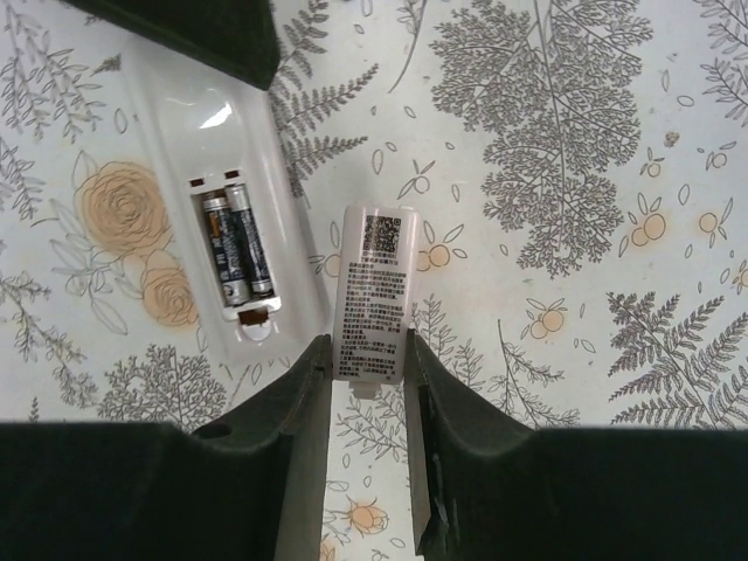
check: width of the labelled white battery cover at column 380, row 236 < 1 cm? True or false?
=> False
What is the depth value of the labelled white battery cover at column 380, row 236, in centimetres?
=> 13.9 cm
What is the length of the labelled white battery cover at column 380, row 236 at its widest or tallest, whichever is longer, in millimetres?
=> 54 mm
